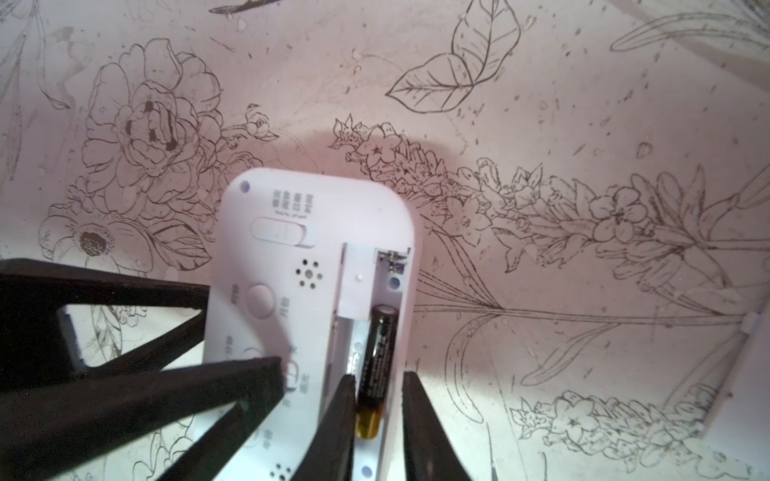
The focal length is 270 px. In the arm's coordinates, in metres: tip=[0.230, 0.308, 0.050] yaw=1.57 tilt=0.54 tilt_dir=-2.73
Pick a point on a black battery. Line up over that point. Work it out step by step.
Black battery: at (376, 366)
Spot straight below the gripper: (380, 390)
Error right in the picture: about 0.000 m
Error up in the picture: about 0.008 m
Picture right, in the arm's axes = (cos(yaw), sin(yaw)) = (cos(1.57), sin(1.57)) = (0.001, 1.000)
Picture up, in the arm's axes = (-sin(yaw), cos(yaw)) = (-1.000, 0.001)
Move = error right * picture right + error up * picture up = 0.000 * (0.001, 1.000) + 0.008 * (-1.000, 0.001) = (-0.008, 0.000) m
New position = tip + move = (0.230, 0.308) + (-0.008, 0.000) = (0.222, 0.308) m
Distance to move = sqrt((-0.008)^2 + 0.000^2) = 0.008 m
Lined up to begin with (within 0.02 m)? 0.008 < 0.02, so yes
